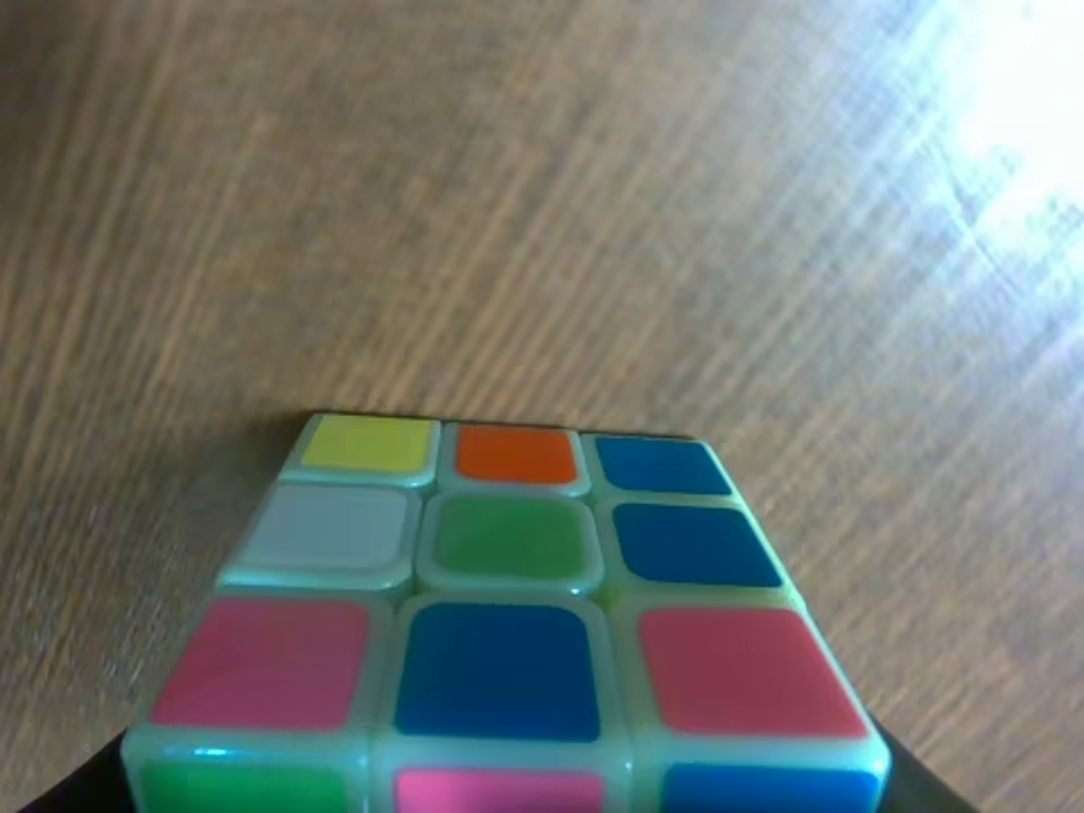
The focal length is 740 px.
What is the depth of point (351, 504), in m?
0.082
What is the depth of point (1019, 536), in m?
0.109
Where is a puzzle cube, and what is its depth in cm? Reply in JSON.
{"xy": [755, 737], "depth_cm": 5.6}
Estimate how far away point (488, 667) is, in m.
0.061
